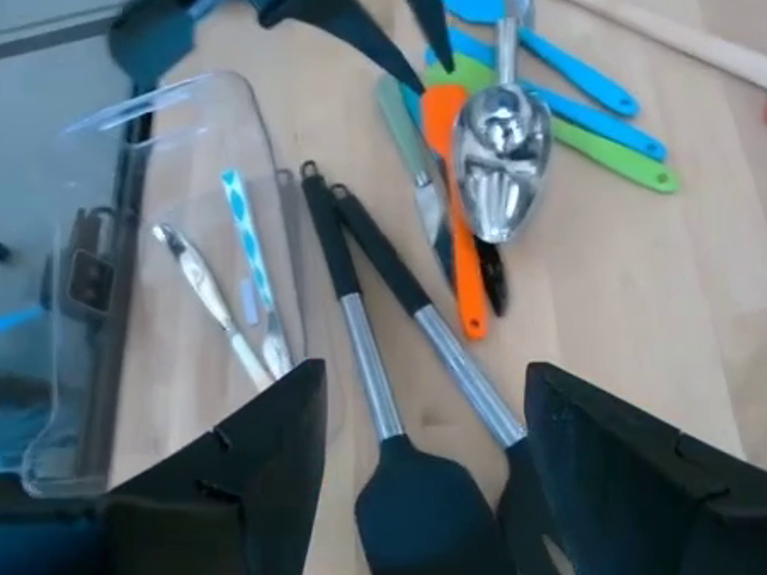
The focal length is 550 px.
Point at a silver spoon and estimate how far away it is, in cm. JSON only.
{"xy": [502, 128], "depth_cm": 38.2}
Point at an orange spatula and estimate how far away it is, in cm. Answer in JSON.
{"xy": [444, 97], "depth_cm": 43.0}
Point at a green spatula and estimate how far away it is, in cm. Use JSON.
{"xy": [645, 170], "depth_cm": 38.1}
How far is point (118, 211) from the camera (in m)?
0.476
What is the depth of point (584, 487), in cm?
8.2
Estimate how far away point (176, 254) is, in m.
0.454
